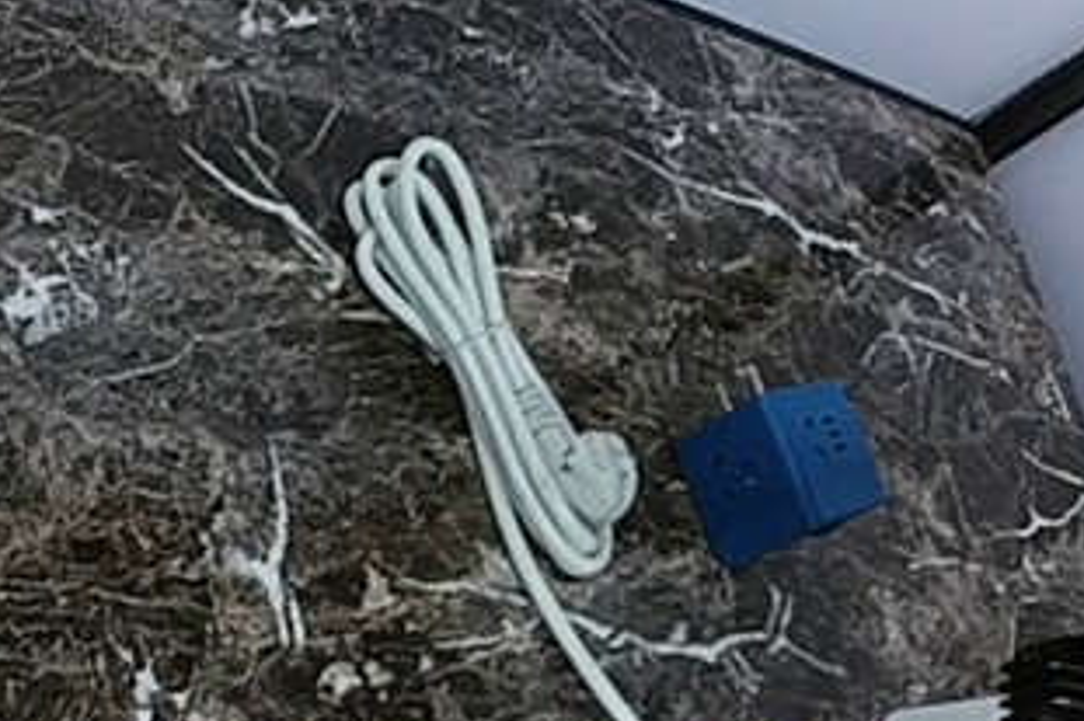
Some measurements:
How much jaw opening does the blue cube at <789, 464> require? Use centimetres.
The physical width of the blue cube at <789, 464> comes out to 8.0 centimetres.

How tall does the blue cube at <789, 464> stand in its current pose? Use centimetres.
The blue cube at <789, 464> rises 6.0 centimetres from the table.

